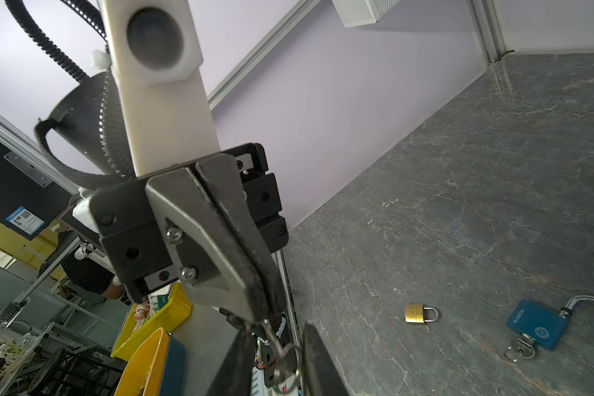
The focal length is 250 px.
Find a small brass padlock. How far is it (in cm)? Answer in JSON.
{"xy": [414, 309], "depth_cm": 36.3}
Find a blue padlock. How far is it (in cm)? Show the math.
Pixel: (532, 320)
Edge pixels: (528, 337), (545, 308)
Apparent size = √((545 − 528)² + (337 − 308)²) = 34 px
True size ≈ 3.5 cm
Depth = focal length × true size / apparent size = 250 × 3.5 / 34 = 25.7 cm
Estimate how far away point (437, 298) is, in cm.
36.2
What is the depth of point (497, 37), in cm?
60.8
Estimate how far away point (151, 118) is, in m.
0.126
